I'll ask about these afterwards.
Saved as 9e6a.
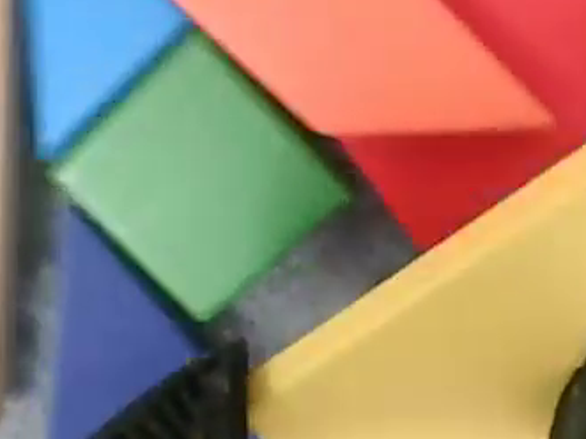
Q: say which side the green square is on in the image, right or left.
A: Left
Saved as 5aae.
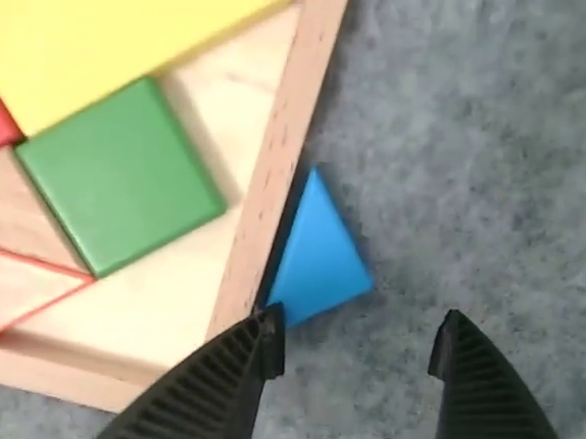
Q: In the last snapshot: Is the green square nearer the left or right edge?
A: Left
